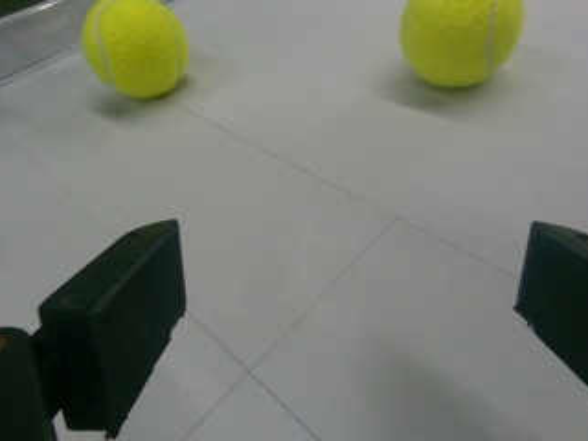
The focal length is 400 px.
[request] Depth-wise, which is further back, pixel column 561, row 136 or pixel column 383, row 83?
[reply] pixel column 383, row 83
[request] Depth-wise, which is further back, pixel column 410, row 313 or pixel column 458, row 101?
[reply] pixel column 458, row 101
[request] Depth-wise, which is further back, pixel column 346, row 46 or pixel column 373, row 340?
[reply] pixel column 346, row 46
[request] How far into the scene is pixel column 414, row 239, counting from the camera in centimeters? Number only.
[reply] 17.8
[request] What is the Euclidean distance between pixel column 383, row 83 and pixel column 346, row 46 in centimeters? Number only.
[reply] 6.6
